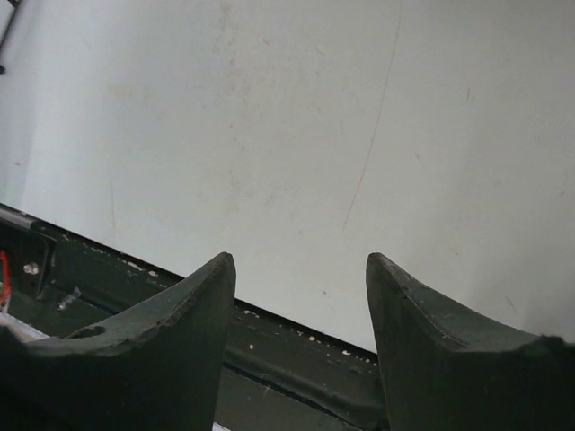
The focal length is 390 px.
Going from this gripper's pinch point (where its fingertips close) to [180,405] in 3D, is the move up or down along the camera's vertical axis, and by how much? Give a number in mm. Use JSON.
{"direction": "down", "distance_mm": 25}

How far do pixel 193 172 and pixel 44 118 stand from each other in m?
0.208

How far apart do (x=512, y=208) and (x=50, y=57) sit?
1.653 feet

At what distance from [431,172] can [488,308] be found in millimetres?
119

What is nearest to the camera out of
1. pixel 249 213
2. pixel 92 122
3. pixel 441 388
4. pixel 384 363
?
pixel 441 388

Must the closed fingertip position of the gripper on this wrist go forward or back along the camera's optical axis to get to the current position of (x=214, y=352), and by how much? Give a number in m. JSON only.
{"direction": "back", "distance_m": 0.031}

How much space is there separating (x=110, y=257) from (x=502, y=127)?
399 mm

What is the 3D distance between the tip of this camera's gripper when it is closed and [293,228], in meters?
0.208

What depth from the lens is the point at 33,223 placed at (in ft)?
1.499

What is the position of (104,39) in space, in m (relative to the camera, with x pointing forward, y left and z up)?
(0.423, 0.198, 0.191)

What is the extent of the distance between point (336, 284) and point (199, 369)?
0.253 metres

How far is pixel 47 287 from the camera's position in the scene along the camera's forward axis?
17.65 inches

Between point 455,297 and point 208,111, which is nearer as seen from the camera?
point 455,297

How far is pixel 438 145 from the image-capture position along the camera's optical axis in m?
0.316

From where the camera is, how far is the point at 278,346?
0.362m

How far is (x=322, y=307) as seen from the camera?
350mm

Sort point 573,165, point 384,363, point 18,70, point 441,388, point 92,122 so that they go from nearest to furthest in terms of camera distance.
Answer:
point 441,388, point 384,363, point 573,165, point 92,122, point 18,70

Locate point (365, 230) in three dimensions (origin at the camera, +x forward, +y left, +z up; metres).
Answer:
(0.336, -0.068, -0.013)

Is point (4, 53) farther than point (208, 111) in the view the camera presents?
Yes

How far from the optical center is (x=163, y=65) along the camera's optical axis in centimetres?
40.0

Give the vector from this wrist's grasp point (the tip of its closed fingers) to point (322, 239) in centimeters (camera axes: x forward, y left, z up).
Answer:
(19.9, -2.7, -0.3)

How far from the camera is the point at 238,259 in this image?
1.231 feet

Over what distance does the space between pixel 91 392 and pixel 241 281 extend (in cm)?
32.4

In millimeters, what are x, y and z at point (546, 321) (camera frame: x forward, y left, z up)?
(292, -202, -82)

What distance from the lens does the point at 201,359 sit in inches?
4.12

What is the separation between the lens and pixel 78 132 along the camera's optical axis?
0.436 m

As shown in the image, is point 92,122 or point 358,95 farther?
point 92,122
